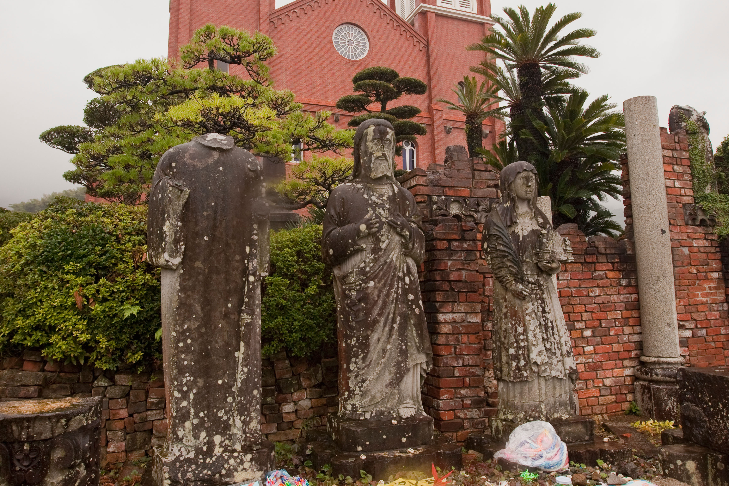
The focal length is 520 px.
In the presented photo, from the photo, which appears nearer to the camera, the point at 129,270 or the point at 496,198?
the point at 129,270

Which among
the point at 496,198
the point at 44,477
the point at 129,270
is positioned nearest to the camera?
the point at 44,477

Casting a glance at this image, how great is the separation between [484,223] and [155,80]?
7826mm

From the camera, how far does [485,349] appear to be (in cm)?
537

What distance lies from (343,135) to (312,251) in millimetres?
5751

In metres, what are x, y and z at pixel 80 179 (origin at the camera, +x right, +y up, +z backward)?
(-8.28, 1.85, -14.98)

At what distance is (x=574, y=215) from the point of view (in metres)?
11.6

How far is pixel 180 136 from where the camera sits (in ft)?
29.4

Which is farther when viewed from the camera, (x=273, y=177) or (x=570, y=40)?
(x=570, y=40)

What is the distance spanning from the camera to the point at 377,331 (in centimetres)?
401

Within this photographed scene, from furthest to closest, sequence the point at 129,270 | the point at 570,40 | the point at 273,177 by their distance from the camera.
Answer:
the point at 570,40 > the point at 273,177 > the point at 129,270

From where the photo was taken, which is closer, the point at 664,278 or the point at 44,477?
the point at 44,477

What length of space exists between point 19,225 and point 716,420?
19.0 ft

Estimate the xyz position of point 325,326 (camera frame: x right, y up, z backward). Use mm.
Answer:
(-368, -778, -4917)

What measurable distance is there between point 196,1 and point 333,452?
75.0 ft

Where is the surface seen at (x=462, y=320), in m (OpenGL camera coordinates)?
(0.90, -0.71, -4.88)

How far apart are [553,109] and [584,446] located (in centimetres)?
988

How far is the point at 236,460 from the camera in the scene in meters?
3.42

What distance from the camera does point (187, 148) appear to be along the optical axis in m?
3.70

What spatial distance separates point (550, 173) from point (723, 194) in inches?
211

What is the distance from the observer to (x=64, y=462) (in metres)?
2.50

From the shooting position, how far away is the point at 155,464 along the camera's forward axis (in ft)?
11.5

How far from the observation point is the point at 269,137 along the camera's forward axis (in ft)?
29.6
